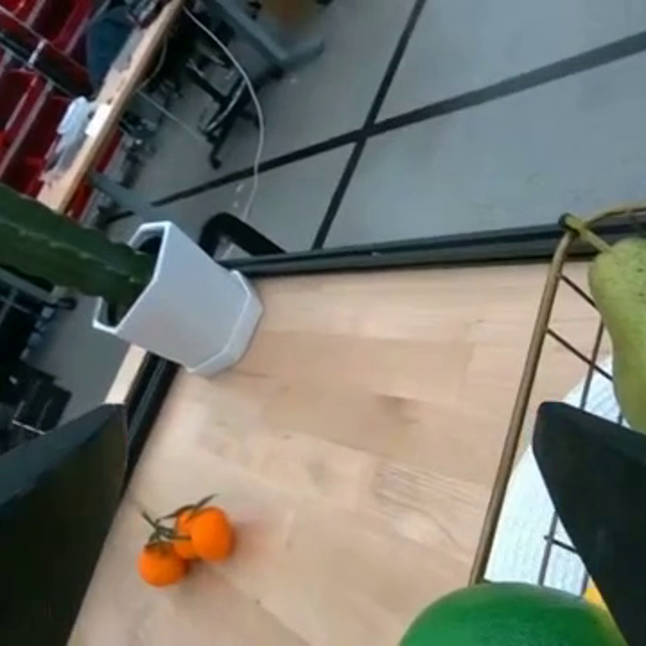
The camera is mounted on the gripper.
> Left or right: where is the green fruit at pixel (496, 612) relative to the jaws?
right
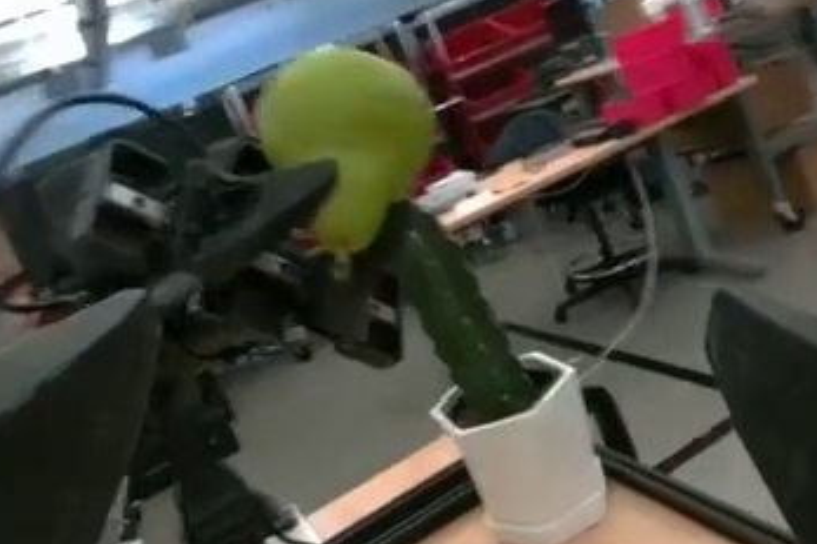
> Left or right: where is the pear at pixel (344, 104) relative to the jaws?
left
